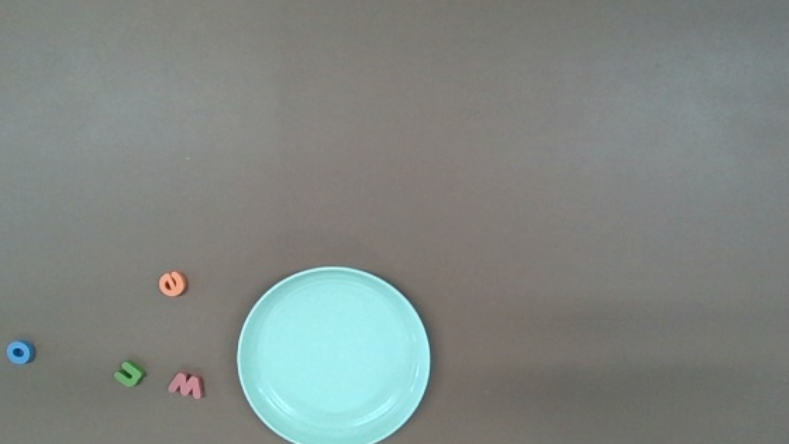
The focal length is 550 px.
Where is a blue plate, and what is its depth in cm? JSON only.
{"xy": [334, 347], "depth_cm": 58.1}
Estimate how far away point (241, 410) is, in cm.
59.8
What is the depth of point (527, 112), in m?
0.55
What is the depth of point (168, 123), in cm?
55.0
